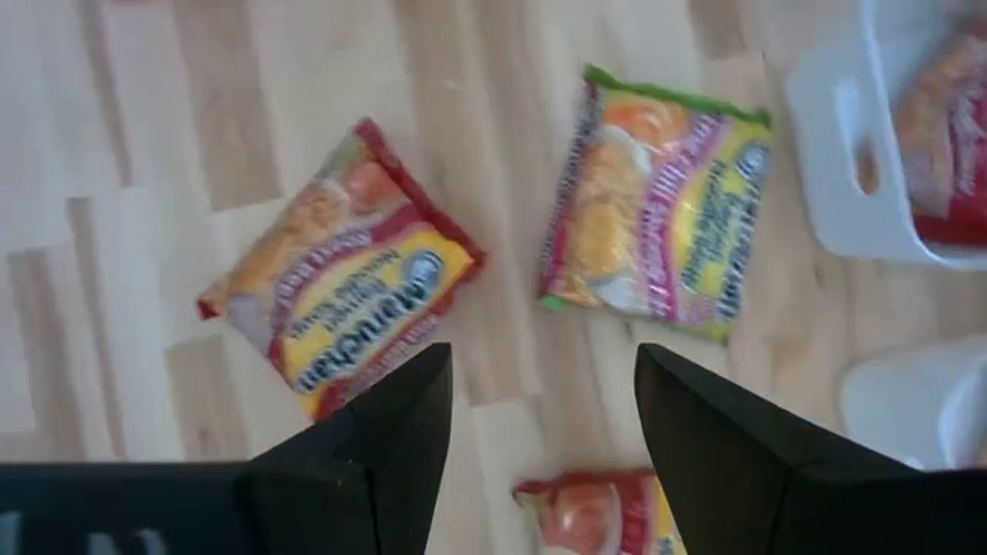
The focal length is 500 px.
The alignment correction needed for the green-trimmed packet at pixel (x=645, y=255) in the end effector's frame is 6.6 centimeters right and 2.6 centimeters down.
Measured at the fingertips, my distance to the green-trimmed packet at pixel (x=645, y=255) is 17.4 centimeters.
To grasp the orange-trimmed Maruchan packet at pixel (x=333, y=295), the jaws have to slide left.
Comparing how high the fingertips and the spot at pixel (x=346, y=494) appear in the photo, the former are higher.
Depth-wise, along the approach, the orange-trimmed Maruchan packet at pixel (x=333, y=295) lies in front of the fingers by 14.5 centimeters.
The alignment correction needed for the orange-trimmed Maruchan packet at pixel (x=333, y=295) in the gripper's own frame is 9.8 centimeters left and 4.3 centimeters down.
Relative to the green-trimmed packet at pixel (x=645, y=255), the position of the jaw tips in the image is lower.
